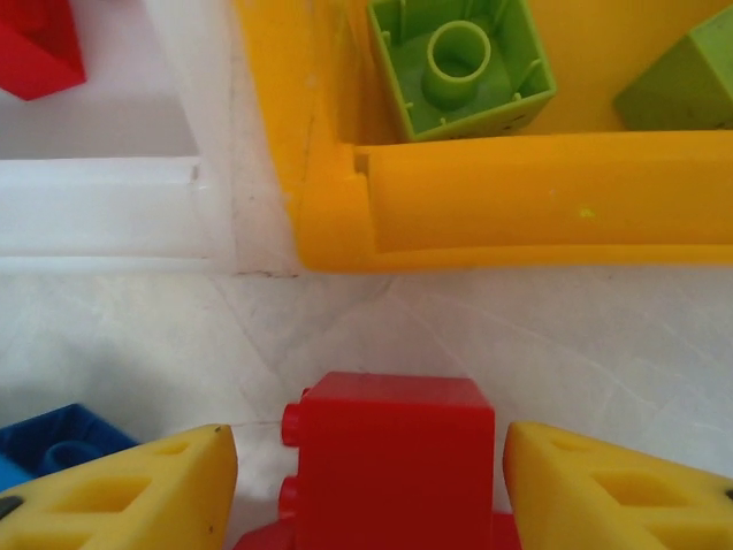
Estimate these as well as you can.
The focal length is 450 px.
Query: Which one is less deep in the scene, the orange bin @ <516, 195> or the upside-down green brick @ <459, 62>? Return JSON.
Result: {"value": "orange bin"}
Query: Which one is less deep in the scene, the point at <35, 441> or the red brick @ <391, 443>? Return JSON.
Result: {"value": "red brick @ <391, 443>"}
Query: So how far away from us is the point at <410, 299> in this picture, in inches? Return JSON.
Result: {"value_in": 4.7}
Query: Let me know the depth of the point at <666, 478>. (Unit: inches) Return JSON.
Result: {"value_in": 2.6}
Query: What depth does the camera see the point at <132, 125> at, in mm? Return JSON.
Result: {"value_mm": 127}
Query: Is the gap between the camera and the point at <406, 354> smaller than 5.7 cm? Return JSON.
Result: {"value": false}
